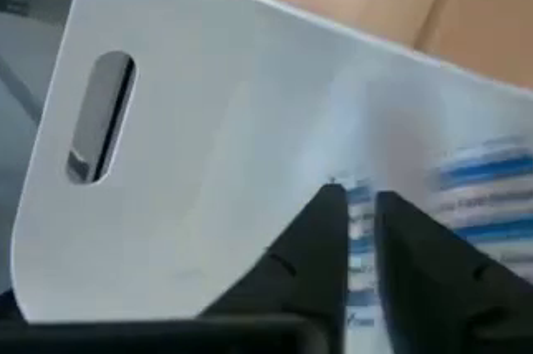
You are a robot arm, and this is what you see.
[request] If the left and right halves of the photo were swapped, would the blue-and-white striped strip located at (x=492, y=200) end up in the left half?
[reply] Yes
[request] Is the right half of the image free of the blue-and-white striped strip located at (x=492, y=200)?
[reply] No
